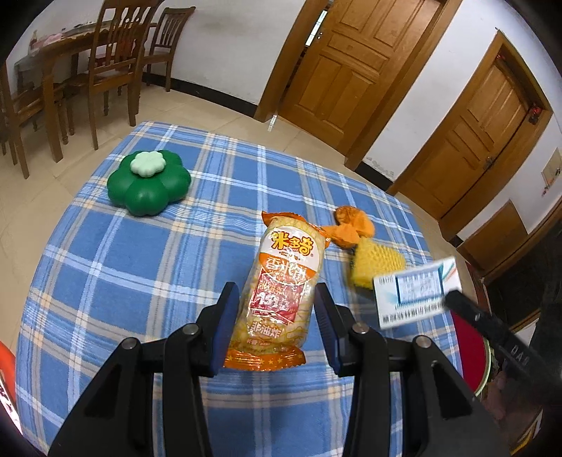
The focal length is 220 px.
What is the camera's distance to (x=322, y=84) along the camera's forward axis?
5.123 ft

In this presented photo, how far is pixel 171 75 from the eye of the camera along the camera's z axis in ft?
5.000

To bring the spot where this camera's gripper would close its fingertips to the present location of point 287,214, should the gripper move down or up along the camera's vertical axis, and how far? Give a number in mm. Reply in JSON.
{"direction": "up", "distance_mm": 47}

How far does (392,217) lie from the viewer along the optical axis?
36.3 centimetres

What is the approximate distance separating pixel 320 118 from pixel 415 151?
0.902 m

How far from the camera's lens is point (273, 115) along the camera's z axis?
6.071ft

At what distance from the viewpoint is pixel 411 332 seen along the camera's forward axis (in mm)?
217

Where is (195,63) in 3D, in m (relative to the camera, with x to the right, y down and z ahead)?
(-0.755, -1.538, 1.415)

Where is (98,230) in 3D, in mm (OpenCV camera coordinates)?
(-175, -2, 157)

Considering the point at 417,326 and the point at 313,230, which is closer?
the point at 313,230

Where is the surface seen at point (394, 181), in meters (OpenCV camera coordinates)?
(1.026, -0.447, 1.674)

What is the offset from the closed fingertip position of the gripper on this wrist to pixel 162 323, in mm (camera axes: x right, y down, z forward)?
(-90, 36, 9)

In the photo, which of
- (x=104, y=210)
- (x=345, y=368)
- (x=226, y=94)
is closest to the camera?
(x=345, y=368)

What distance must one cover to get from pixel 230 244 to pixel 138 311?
108 mm

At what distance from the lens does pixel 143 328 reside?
13.1 centimetres

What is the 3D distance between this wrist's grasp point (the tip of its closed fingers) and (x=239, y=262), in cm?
7.8

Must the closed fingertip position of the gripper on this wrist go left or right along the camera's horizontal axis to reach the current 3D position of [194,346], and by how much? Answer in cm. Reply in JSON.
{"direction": "left", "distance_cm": 3.1}

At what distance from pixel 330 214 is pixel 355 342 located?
0.778ft

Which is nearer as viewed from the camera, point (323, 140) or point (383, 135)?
point (383, 135)

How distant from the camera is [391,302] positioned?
0.169m

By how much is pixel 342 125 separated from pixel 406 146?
0.614 meters

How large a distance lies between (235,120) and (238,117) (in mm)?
82

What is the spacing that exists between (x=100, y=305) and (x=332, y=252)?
0.249 m

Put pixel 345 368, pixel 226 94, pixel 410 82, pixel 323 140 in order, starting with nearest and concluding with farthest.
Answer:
pixel 345 368, pixel 410 82, pixel 226 94, pixel 323 140

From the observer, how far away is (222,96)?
5.287 ft

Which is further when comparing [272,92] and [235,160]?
[272,92]

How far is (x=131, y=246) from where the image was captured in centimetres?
16.5
